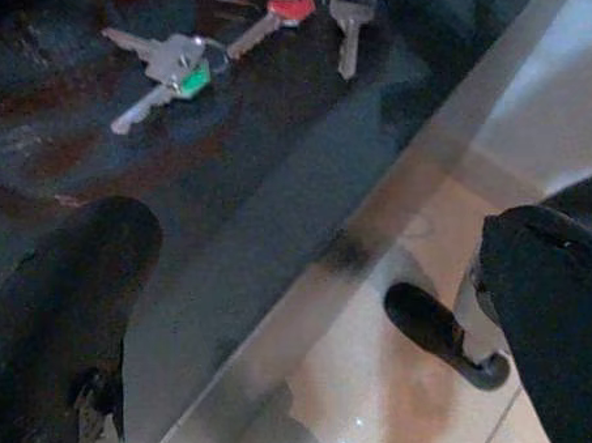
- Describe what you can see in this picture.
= Several keys, some with coloured heads, lie on a dark, shiny surface between two black gripper fingers, with a pale tiled floor and a dark shoe-like object visible below.
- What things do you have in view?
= Keys, a dark surface, a tiled floor, a shoe-like object and gripper fingers
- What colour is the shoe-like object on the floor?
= Black
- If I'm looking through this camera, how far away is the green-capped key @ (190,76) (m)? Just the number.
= 0.226
